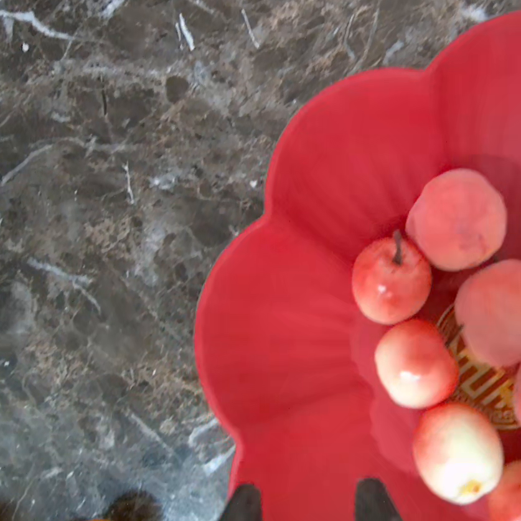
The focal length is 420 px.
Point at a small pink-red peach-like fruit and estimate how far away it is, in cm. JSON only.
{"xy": [456, 441], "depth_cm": 16.6}
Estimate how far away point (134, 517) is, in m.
0.220
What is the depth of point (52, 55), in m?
0.281
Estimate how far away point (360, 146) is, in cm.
19.1
